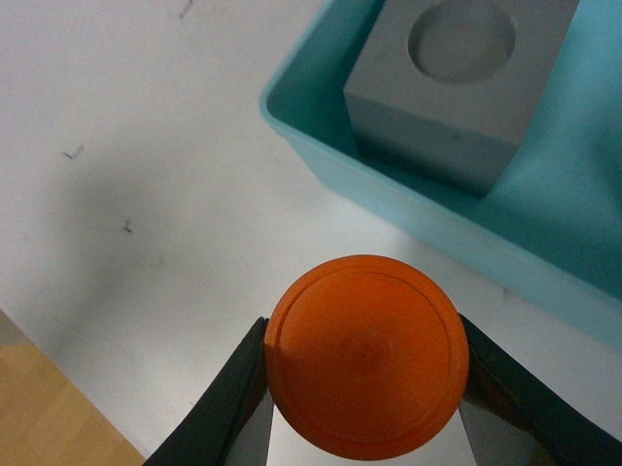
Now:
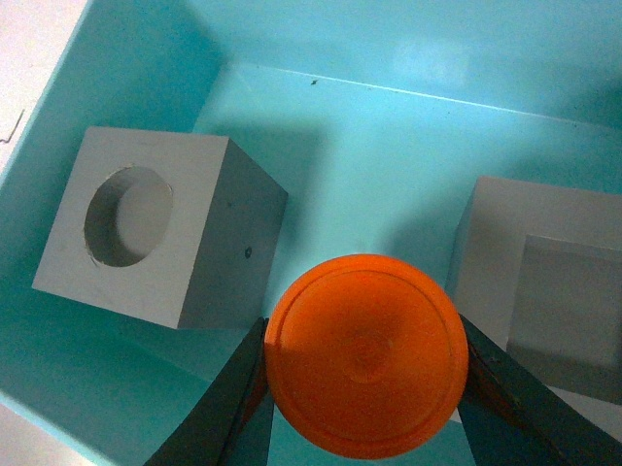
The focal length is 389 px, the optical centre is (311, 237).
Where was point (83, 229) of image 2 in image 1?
[407, 45]
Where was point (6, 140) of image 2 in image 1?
out of view
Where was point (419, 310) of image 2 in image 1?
moved
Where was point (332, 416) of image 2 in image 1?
moved
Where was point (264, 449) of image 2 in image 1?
on the gripper
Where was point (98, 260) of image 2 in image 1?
[423, 76]
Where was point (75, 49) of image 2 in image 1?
out of view
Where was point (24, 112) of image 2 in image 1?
out of view
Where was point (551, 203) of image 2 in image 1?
out of view
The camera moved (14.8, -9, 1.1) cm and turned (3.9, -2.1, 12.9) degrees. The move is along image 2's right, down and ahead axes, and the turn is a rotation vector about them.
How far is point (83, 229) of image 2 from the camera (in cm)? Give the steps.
Same point in image 1: (407, 45)
Lens distortion: small
With the camera's turn undone = (407, 45) rotated by (-3.9, 2.1, -12.9) degrees = (377, 58)
Disparity in x = 377 - 83 = 294 px
Pixels from centre = 377 - 311 = 66 px
Depth = (focal length * move right - pixels from centre * move ahead) / disparity = (389 * 14.8 - 66 * 1.1) / 294 = (5757.2 - 72.6) / 294 = 5684.6 / 294 = 19.3 cm
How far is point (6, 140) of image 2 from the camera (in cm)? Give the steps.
Same point in image 1: out of view, so can't triangulate
Estimated depth ~ 34.0 cm
